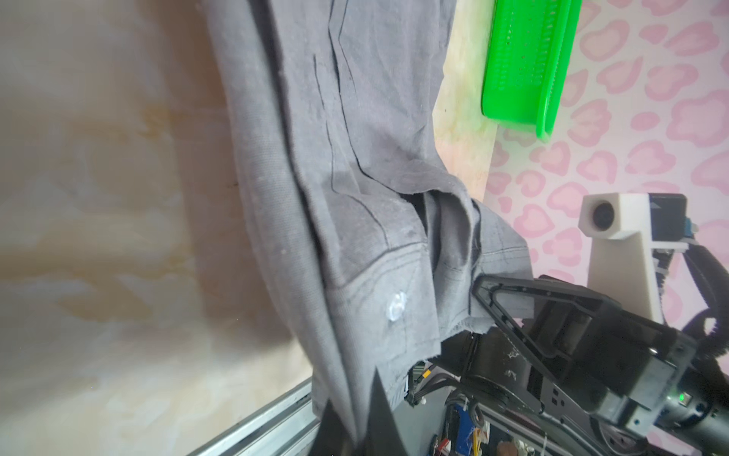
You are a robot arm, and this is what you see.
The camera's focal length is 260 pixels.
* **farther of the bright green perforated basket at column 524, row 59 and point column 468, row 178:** point column 468, row 178
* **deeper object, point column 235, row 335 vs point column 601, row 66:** point column 601, row 66
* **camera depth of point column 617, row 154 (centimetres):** 50.6
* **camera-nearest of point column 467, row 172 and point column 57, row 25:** point column 57, row 25
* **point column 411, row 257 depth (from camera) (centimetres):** 11.2
